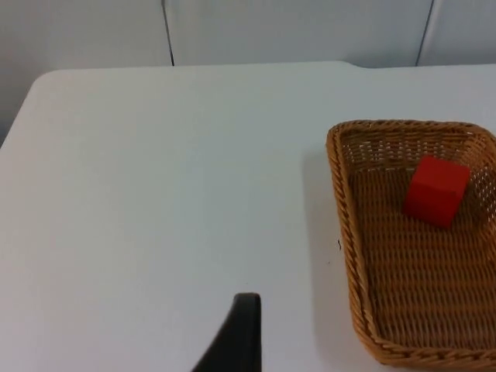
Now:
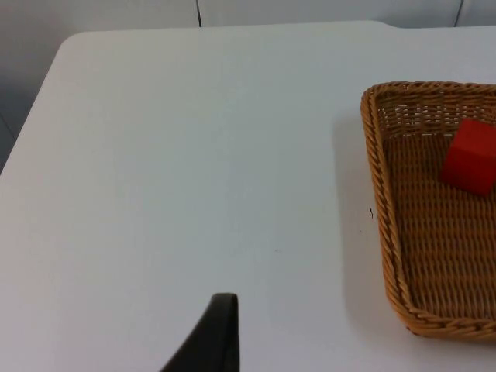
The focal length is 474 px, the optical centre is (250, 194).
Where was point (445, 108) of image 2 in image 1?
[406, 145]
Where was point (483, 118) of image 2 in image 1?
[442, 153]
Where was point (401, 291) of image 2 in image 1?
[366, 322]
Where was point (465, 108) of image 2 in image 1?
[425, 145]
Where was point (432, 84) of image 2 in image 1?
[393, 122]
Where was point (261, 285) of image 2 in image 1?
hidden
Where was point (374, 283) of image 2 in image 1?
[343, 314]
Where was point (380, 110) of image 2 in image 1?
[346, 146]
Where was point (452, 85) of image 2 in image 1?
[412, 123]
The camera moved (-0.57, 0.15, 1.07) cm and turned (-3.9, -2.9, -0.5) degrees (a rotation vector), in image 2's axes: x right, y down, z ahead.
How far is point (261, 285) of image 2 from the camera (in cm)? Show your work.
Match in image 1: hidden, so can't triangulate
Depth ≈ 44.8 cm
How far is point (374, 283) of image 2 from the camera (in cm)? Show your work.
Match in image 1: (343, 314)
Lens distortion: small
Without the rotation = (343, 314) rotated by (3.9, 2.9, 0.5) degrees = (366, 282)
Shift in x = 366 − 374 = -8 px, too small to triangulate
Depth ≈ 44.5 cm
